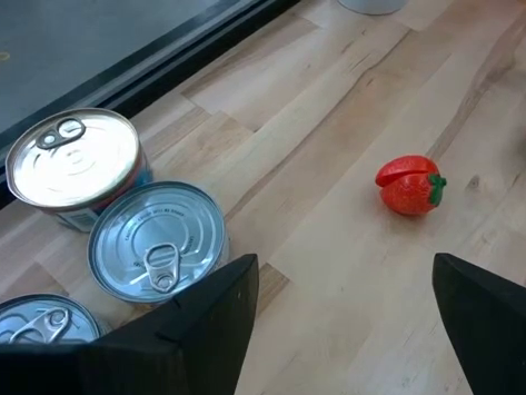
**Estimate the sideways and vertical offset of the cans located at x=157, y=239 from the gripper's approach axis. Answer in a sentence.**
Move 113 millimeters to the left and 46 millimeters down.

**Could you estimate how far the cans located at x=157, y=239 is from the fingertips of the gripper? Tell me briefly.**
Around 166 millimeters, I'd say.

